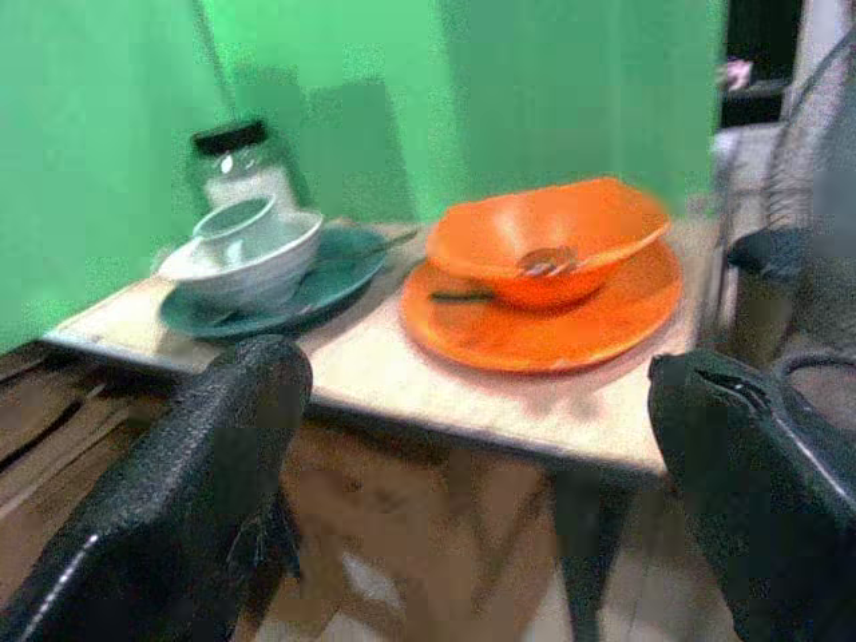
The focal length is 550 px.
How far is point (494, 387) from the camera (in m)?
0.342
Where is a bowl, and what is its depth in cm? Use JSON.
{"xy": [598, 237], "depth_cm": 44.3}
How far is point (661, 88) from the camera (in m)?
0.463
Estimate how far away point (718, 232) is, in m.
0.468
